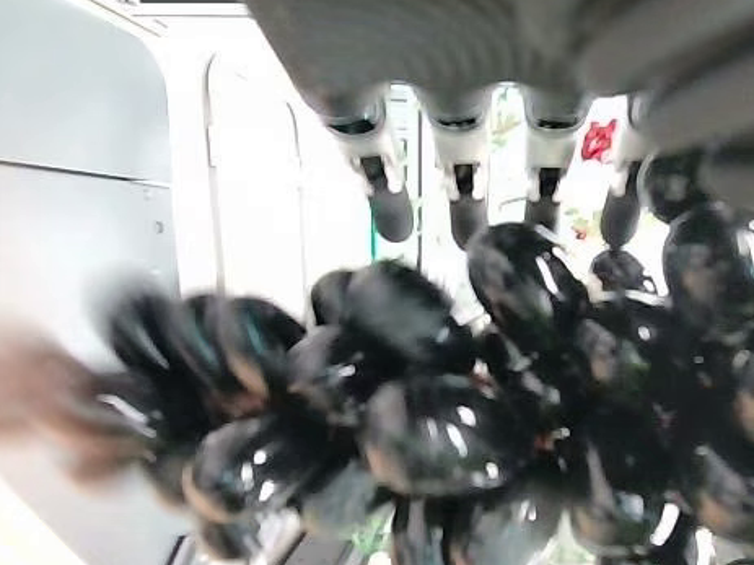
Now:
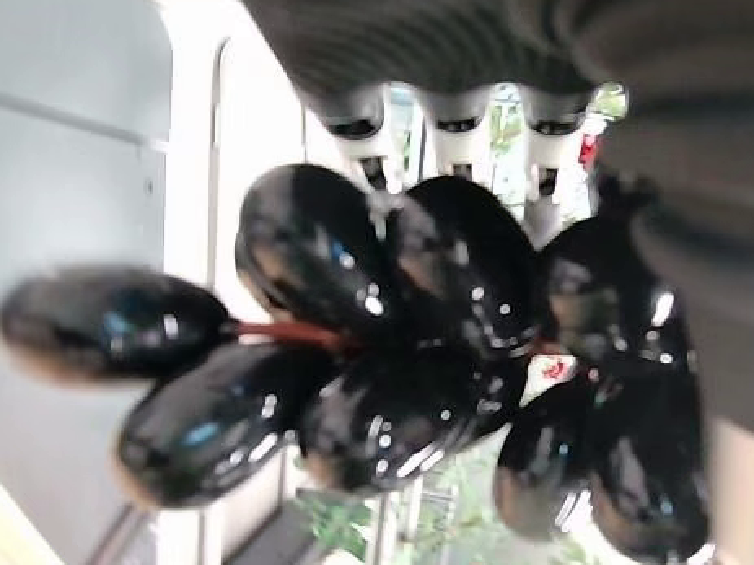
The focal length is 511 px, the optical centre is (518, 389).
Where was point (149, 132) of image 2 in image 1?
[150, 168]
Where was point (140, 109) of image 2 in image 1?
[139, 145]
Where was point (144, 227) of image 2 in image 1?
[159, 265]
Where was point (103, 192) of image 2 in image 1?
[116, 237]
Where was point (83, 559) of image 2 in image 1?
out of view
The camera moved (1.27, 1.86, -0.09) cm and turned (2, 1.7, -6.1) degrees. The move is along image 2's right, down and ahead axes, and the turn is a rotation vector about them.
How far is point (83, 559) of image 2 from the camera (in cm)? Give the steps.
Match in image 1: out of view, so can't triangulate
Depth by eye ≈ 56.1 cm
